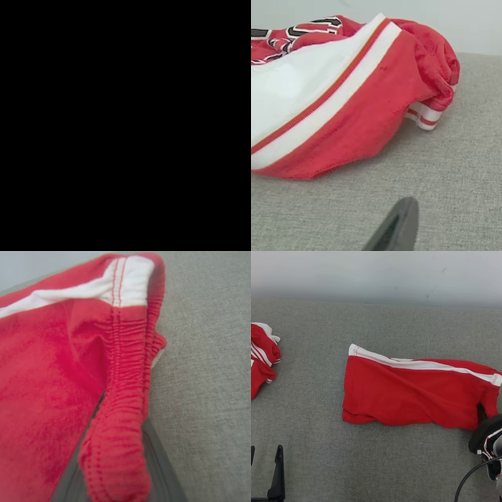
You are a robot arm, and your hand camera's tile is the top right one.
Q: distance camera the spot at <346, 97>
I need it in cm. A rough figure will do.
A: about 23 cm
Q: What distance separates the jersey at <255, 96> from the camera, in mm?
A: about 256 mm
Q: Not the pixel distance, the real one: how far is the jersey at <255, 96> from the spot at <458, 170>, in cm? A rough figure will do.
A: about 13 cm
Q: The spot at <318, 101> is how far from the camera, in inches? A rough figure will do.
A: about 9 in
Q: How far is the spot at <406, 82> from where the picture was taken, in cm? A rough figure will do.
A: about 24 cm
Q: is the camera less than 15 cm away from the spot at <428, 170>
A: no
